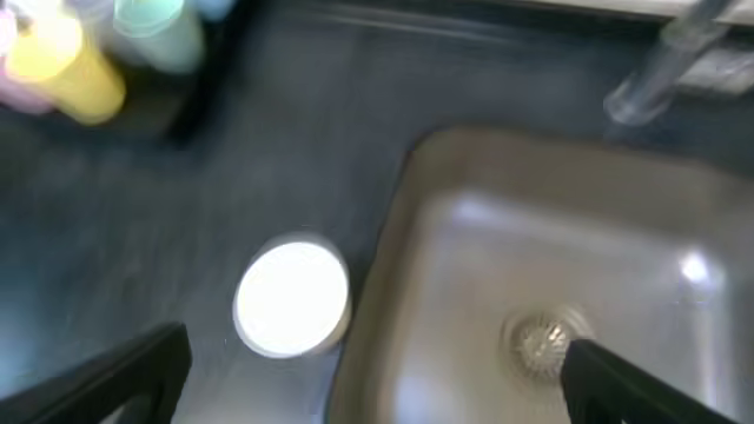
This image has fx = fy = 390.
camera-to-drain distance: 0.315 meters
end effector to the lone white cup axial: 0.137 meters
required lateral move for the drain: right
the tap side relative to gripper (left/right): right
